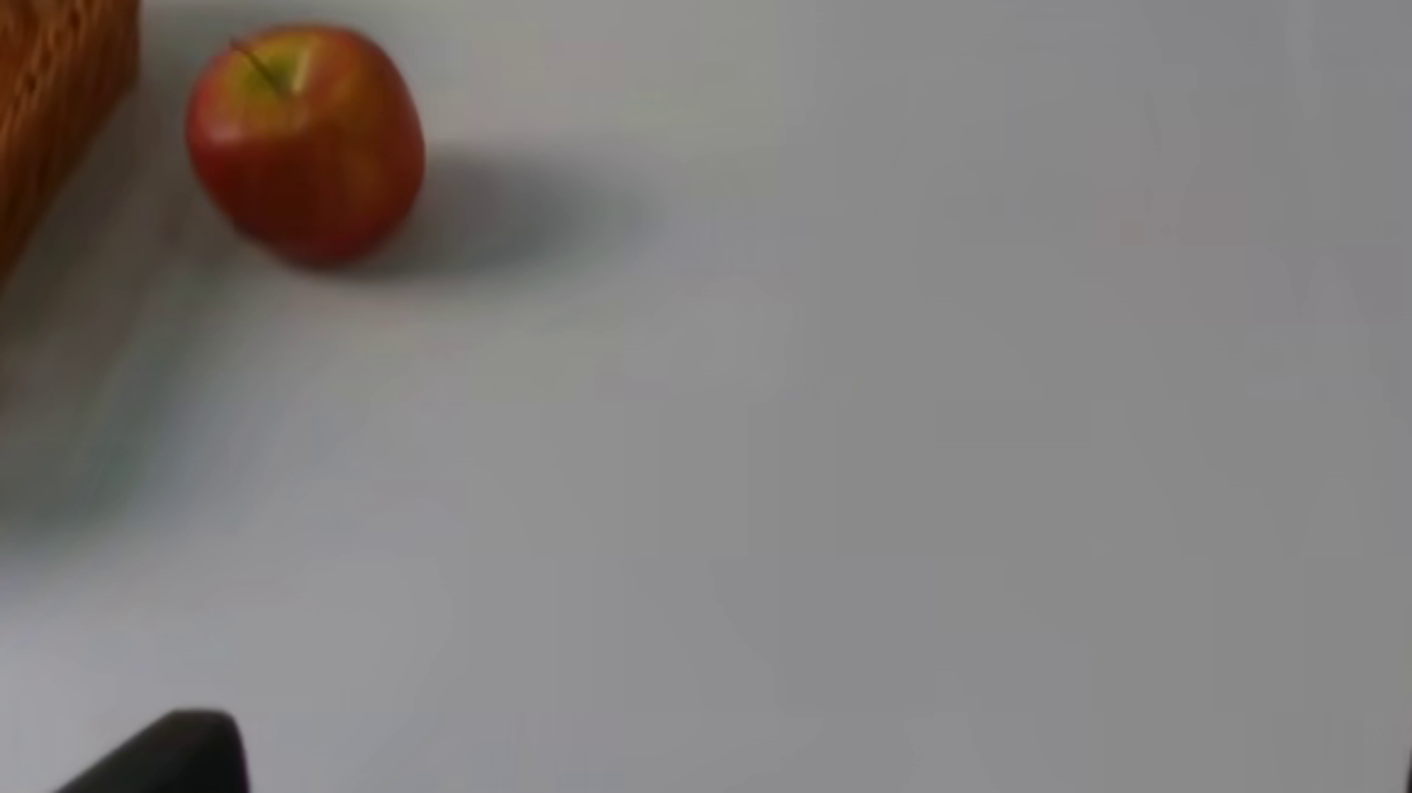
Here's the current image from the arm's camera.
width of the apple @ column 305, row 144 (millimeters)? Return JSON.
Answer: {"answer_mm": 77}
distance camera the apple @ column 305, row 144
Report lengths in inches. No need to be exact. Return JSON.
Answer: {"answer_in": 20}
